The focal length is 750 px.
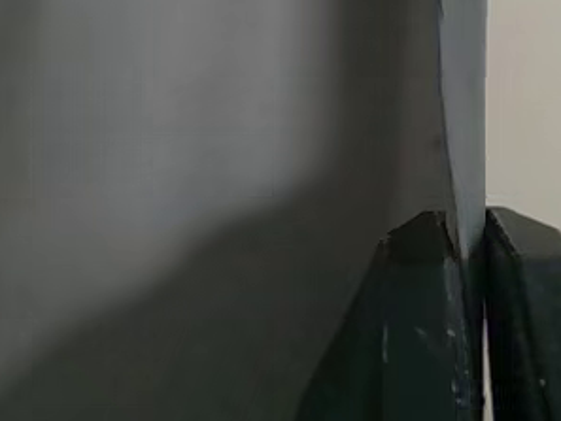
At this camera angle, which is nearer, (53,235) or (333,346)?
(333,346)

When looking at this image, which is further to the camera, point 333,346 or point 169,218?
point 169,218

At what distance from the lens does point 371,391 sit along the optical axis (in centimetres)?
6.4

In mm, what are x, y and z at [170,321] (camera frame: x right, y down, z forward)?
(-13, 14, 98)

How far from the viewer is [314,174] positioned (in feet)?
0.35

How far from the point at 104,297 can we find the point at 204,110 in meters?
0.03

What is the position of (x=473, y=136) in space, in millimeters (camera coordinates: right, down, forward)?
(26, -10, 99)

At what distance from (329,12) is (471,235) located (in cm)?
4.7

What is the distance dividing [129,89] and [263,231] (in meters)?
0.03

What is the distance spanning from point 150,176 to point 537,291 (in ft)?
0.19

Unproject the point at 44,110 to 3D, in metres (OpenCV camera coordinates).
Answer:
(-0.032, -0.014, 0.107)

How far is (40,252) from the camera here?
0.327 feet

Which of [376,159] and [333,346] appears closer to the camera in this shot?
[333,346]

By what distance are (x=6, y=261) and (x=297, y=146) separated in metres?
0.04

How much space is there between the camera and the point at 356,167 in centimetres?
10.8

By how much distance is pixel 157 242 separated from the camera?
102 mm

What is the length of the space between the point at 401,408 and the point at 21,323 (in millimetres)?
53

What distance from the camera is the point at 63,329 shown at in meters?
0.10

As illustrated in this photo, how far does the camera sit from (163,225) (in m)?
0.10

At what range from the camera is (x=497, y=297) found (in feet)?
0.25

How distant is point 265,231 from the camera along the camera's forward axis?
10.5 cm
